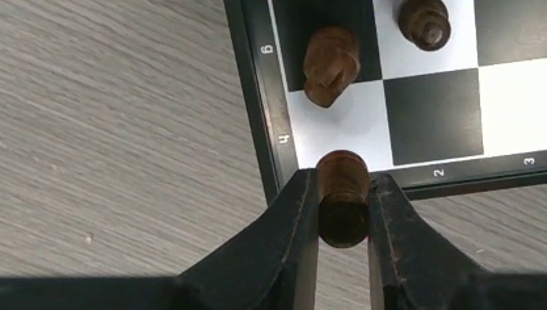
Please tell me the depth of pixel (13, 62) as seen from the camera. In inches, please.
8.5
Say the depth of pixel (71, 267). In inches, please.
9.8
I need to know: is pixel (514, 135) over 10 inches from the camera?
No
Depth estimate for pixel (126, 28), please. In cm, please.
20.5
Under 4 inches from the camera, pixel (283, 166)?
No
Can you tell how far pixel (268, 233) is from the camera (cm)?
10.1
